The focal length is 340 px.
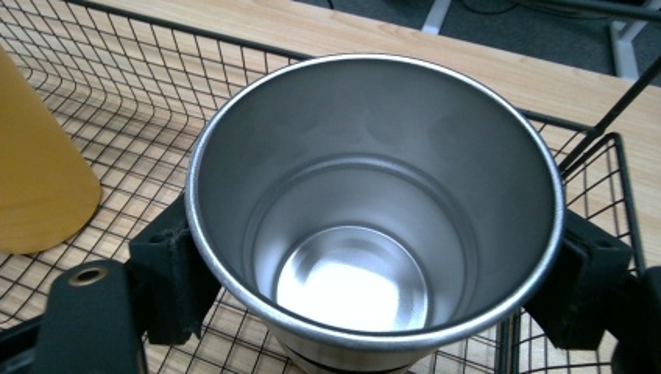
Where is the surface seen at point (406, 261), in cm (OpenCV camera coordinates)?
(2.7, 2.7, 12.1)

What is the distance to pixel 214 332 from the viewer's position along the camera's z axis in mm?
159

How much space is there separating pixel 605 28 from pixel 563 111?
1659mm

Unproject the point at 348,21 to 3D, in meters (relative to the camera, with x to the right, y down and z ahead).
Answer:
(0.017, -0.149, 0.303)

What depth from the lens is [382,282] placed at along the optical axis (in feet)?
0.38

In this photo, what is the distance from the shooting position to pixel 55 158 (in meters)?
0.15

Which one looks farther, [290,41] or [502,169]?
[290,41]

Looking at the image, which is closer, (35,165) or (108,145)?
(35,165)

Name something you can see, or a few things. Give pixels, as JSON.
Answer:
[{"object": "shiny stainless-steel cup", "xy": [374, 211]}]

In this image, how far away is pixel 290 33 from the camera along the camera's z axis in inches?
11.42

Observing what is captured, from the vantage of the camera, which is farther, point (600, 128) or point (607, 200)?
point (607, 200)

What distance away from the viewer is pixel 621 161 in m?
0.12

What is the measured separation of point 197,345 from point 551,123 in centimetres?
18.5

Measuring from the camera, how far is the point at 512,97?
0.26 metres

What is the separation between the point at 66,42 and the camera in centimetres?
27.4

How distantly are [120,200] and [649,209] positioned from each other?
31.6 centimetres

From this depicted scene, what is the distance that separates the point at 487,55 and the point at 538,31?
56.67 inches

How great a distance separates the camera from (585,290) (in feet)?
0.21
